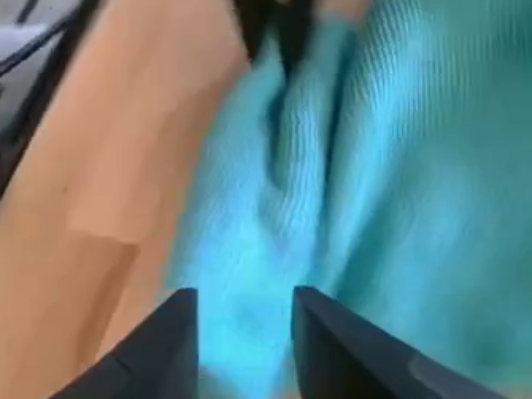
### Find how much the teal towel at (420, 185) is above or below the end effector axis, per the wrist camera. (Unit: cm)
Up: 0.9 centimetres

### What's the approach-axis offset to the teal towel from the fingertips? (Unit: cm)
Approximately 6.1 centimetres

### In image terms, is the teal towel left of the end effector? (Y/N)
N

